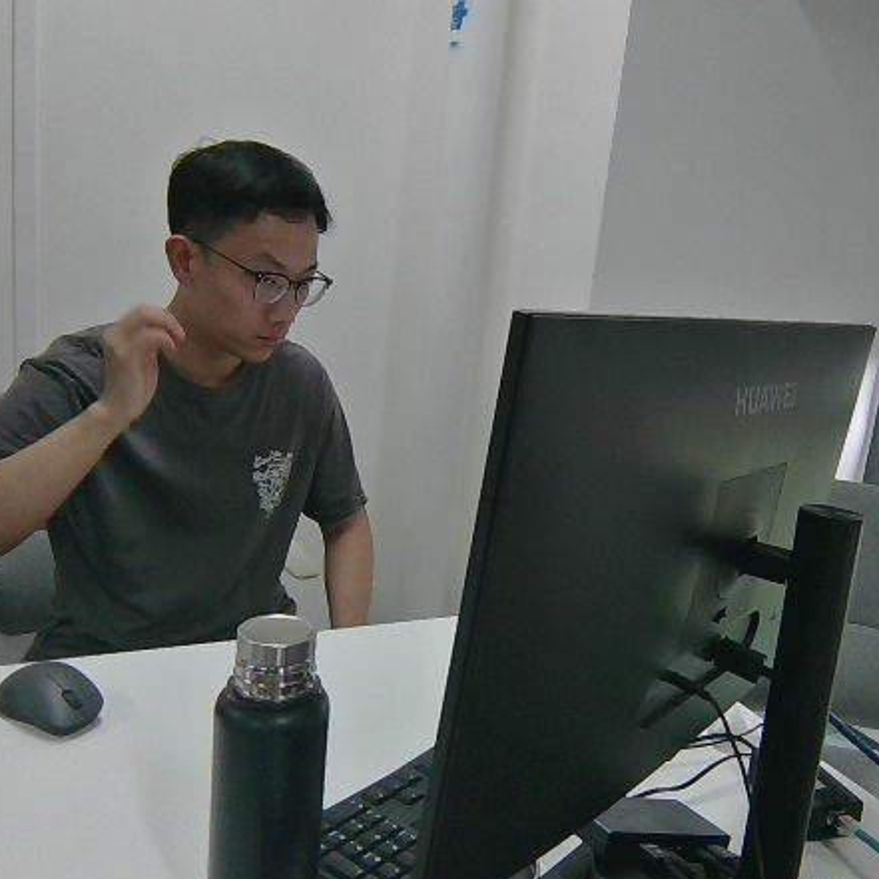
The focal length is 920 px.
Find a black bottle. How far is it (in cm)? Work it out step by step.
Location: (272, 708)
Edge pixels: (211, 783), (321, 788)
Apparent size = sqrt((321 - 211)^2 + (788 - 783)^2) = 110 px
Real size ≈ 6.6 cm
Distance = focal length * real size / apparent size = 920 * 6.6 / 110 = 55.2 cm
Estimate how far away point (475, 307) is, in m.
2.084
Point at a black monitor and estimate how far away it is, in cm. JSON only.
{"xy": [656, 443], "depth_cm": 49.9}
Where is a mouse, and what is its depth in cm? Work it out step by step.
Location: (50, 696)
Edge pixels: (5, 679), (98, 714)
Apparent size = sqrt((98 - 5)^2 + (714 - 679)^2) = 99 px
Real size ≈ 9.6 cm
Distance = focal length * real size / apparent size = 920 * 9.6 / 99 = 89.2 cm
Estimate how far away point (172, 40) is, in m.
1.929
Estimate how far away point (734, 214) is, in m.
1.944
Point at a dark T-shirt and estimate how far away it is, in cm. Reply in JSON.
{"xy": [174, 533], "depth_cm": 121.0}
